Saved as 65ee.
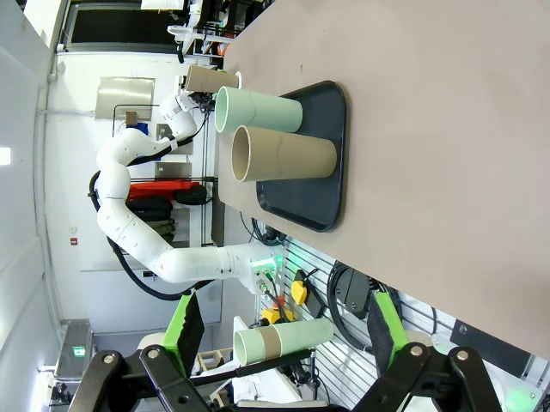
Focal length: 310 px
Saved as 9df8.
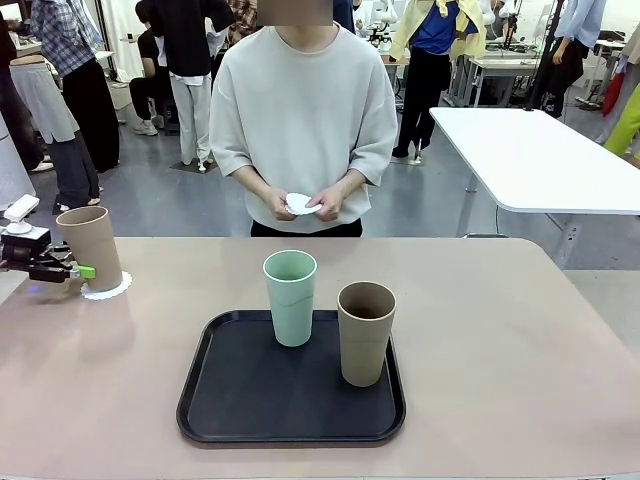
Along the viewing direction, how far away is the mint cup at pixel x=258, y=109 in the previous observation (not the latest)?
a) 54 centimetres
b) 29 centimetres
a) 54 centimetres
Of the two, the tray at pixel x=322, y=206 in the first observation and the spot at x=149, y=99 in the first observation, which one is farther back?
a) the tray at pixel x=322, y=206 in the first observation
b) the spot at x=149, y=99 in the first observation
b) the spot at x=149, y=99 in the first observation
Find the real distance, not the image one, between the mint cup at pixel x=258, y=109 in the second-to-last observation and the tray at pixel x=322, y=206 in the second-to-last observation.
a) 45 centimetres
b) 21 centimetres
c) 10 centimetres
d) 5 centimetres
b) 21 centimetres
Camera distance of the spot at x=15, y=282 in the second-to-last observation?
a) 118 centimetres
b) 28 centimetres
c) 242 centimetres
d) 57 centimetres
c) 242 centimetres
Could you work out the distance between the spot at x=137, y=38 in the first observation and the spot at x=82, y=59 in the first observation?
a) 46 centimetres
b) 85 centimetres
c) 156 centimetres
b) 85 centimetres
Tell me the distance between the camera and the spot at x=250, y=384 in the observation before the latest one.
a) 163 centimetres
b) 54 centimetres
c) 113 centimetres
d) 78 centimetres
c) 113 centimetres
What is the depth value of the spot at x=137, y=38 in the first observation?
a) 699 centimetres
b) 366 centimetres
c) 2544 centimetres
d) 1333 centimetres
b) 366 centimetres
